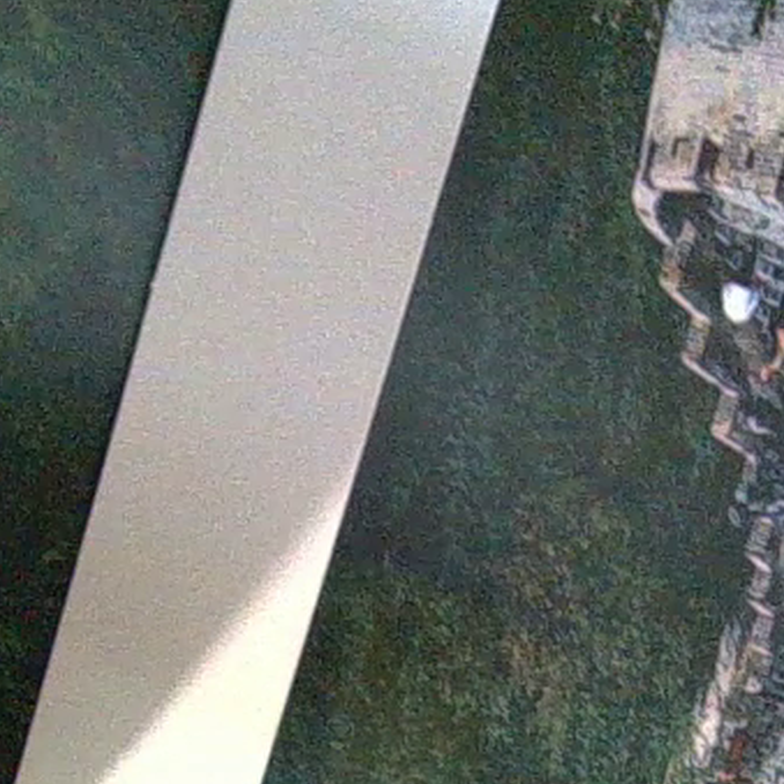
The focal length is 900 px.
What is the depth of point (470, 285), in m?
0.11
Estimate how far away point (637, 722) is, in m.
0.12
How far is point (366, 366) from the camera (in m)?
0.10
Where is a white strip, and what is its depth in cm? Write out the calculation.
Pixel: (345, 72)
Endpoints: (104, 473), (333, 539)
Apparent size = √((333 - 104)² + (539 - 473)²) = 238 px
Real size ≈ 2.7 cm
Distance from the camera = focal length × real size / apparent size = 900 × 2.7 / 238 = 10.2 cm
